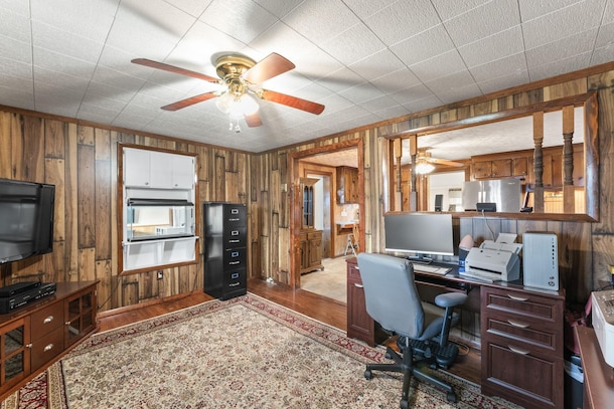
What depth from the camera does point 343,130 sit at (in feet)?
12.0

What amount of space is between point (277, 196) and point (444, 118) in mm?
2902

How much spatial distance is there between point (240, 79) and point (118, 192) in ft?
8.81

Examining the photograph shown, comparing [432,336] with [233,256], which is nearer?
[432,336]

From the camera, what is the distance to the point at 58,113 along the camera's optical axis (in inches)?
117

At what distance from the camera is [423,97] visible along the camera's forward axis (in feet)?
8.47

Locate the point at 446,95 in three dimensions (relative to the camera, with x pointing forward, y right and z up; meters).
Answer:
(2.53, 1.33, 1.04)

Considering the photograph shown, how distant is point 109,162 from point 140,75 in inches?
74.2

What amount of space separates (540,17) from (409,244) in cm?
203

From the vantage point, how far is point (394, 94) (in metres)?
2.51

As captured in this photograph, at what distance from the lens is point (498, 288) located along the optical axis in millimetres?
1929

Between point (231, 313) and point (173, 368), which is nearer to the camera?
point (173, 368)

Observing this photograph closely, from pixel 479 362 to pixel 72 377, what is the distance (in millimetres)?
3462

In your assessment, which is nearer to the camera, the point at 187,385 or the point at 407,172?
the point at 187,385

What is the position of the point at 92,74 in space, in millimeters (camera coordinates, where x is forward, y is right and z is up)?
(2119, -1702, 1029)

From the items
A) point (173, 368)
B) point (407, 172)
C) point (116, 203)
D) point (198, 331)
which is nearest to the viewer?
point (173, 368)

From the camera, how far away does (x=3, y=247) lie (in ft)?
7.73

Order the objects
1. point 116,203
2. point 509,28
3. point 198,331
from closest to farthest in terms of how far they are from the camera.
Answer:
point 509,28
point 198,331
point 116,203

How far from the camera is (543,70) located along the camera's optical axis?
2.05 metres

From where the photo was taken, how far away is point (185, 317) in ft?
10.8

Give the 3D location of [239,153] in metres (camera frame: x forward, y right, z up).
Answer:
(4.84, -1.23, 0.93)

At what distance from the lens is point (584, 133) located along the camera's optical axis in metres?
2.09

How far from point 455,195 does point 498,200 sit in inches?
144
